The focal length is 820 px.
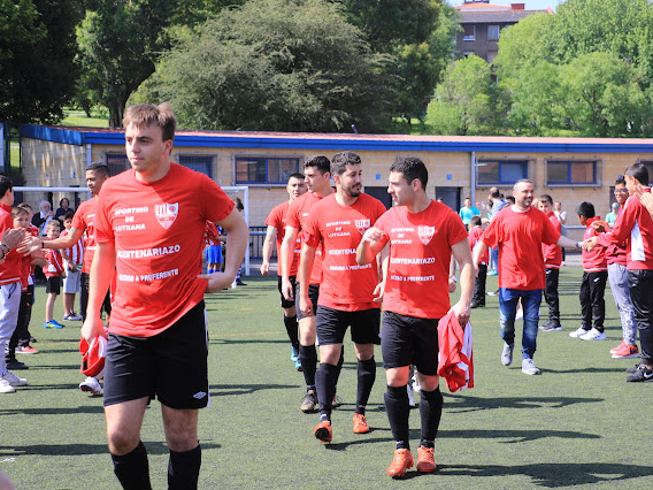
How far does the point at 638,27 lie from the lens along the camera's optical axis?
69.1 m

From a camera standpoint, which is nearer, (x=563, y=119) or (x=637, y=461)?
(x=637, y=461)

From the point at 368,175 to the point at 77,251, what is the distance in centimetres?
1781

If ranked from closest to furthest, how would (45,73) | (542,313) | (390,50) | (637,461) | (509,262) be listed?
(637,461) → (509,262) → (542,313) → (45,73) → (390,50)

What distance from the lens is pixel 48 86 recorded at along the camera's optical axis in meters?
38.3

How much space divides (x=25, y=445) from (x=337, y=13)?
4670 cm

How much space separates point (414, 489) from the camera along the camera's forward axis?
5293 millimetres

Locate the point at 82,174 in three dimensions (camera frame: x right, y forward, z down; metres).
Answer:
(-8.16, 27.44, -2.36)

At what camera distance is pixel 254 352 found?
1104 cm

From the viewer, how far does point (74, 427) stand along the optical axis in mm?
6992

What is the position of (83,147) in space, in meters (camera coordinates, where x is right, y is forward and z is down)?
(-8.12, 27.44, -3.24)

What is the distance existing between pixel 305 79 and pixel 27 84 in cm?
1431

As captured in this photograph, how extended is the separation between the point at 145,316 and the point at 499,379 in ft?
18.9

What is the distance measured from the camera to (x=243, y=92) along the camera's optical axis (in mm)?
43219

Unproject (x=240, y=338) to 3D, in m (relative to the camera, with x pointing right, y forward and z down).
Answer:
(-1.29, 12.35, 1.41)

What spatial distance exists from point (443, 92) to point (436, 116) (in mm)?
3576

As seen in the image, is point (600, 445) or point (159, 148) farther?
point (600, 445)

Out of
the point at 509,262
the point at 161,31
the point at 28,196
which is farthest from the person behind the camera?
the point at 161,31

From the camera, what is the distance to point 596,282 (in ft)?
40.3

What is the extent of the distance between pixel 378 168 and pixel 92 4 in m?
23.4

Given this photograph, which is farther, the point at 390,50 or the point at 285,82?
the point at 390,50

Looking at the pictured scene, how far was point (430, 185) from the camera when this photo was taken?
31625mm

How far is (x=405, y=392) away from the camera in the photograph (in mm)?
5797
